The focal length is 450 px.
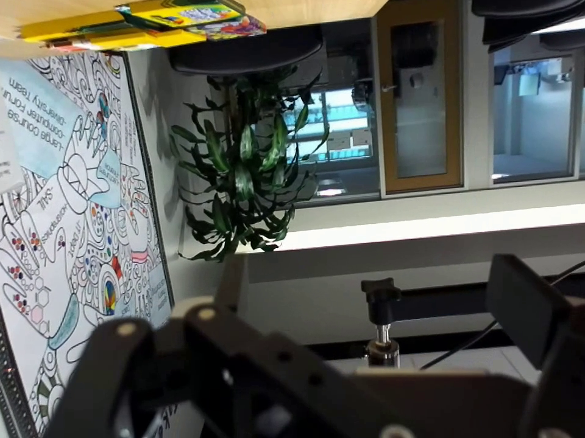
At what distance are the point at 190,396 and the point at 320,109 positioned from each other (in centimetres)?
501.3

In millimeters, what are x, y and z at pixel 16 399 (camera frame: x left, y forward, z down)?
(691, 1104, 453)

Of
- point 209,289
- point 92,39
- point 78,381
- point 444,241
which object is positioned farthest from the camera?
point 444,241

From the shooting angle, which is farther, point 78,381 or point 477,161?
point 477,161

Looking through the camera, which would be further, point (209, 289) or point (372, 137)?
point (372, 137)

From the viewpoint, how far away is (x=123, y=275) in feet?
5.836

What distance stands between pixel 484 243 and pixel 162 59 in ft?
9.076

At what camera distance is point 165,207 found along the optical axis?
2371 millimetres

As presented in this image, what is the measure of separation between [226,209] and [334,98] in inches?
106.87

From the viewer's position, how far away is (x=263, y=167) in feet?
7.532

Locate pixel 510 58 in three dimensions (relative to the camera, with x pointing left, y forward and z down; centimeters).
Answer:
(-231.0, 480.1, -170.2)

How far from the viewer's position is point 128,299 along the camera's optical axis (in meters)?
1.809

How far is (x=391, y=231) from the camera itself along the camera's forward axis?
439.3 centimetres

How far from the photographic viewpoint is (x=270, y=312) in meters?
3.485

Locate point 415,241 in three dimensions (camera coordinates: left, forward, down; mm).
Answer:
(-991, 3625, 184)

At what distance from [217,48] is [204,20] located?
1.889 feet

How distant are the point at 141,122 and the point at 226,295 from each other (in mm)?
2171

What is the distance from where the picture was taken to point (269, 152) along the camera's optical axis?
2.200 metres

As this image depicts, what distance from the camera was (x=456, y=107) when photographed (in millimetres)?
4868

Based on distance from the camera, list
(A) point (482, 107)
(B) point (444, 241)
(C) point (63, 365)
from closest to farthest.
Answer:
(C) point (63, 365) → (B) point (444, 241) → (A) point (482, 107)

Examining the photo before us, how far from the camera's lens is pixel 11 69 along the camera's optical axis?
1181 mm

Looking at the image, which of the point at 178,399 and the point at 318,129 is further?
the point at 318,129

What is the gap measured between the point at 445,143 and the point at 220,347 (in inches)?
205.23
